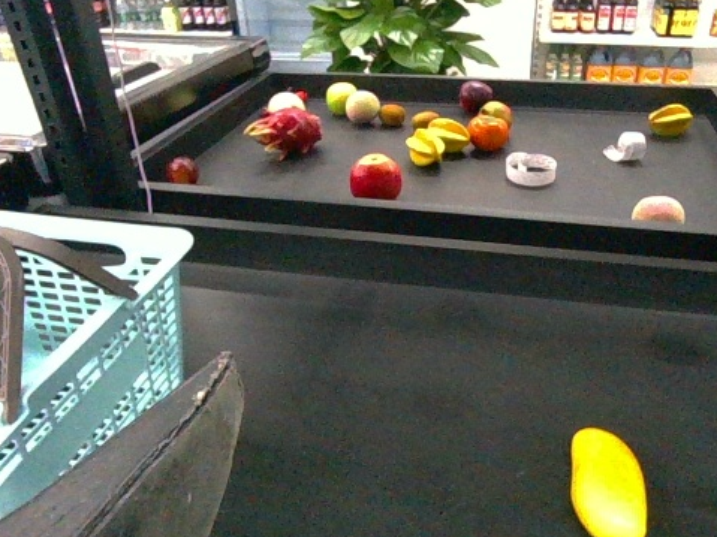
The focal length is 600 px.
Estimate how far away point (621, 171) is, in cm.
116.7
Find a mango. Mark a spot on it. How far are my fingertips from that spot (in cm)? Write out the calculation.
Where the fingertips would meet: at (469, 365), depth ≈ 10.0 cm
Mango: at (609, 486), depth ≈ 51.5 cm
Ahead = object depth - fingertip depth = 51.5 - 10.0 = 41.5 cm
Right of the fingertips ≈ 15.5 cm
Down from the fingertips ≈ 19.9 cm
Total distance = √(ahead² + right² + down²) = √(41.5² + 15.5² + 19.9²) = 48.6 cm
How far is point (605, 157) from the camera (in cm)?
122.3
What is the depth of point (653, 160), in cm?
121.3
